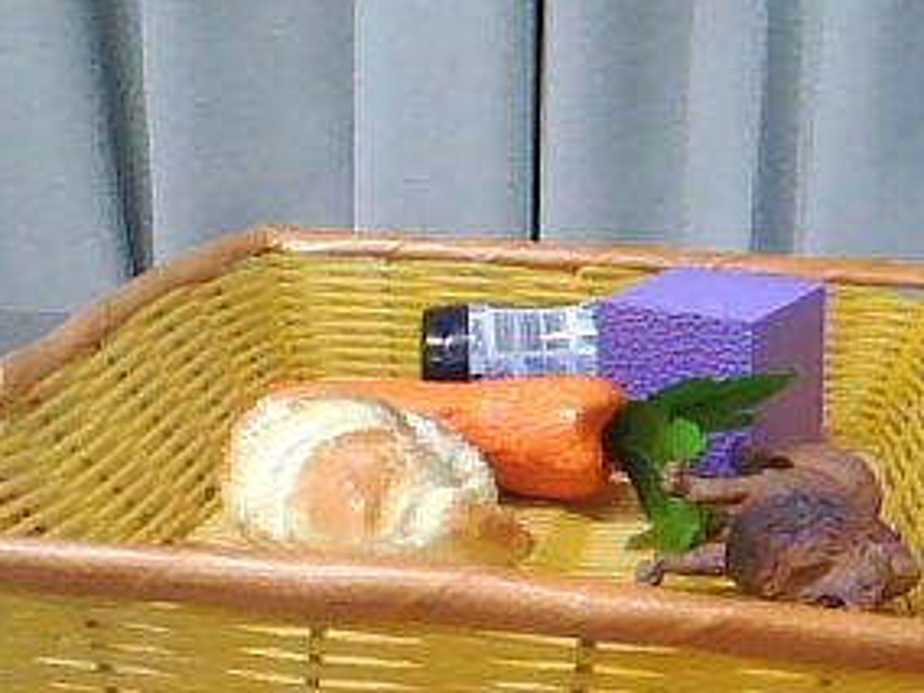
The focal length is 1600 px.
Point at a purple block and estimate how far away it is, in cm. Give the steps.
Position in the image: (681, 323)
Edge pixels: (600, 370), (821, 370)
Span in the image = 821 - 600 = 221 px
Real span ≈ 7.8 cm
Distance = focal length × real span / span in the image = 1600 × 7.8 / 221 = 56.5 cm
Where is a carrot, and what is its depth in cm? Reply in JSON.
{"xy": [535, 431], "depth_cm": 50.4}
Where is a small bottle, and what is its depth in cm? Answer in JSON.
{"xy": [470, 339], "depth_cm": 57.1}
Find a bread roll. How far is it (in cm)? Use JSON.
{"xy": [333, 470], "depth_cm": 42.6}
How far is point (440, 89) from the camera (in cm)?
74.8
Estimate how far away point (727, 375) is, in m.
0.521
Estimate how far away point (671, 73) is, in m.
0.751
